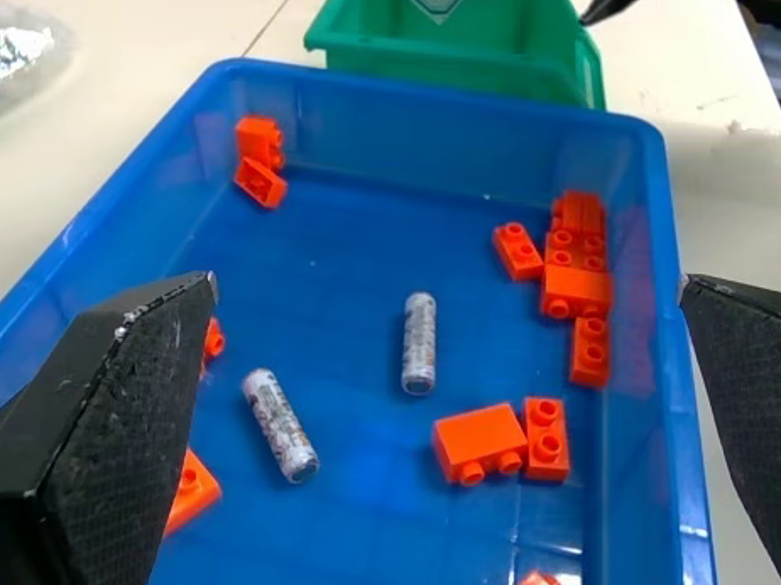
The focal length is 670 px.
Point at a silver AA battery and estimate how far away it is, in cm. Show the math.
Pixel: (286, 437)
Edge pixels: (254, 373), (307, 478)
Size in the image = sqrt((307 - 254)^2 + (478 - 373)^2) = 118 px
True size ≈ 4.6 cm
Depth = focal length * true size / size in the image = 670 * 4.6 / 118 = 26.1 cm
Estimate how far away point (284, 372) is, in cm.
28.4
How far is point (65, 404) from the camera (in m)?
0.063
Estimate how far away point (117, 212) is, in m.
0.285
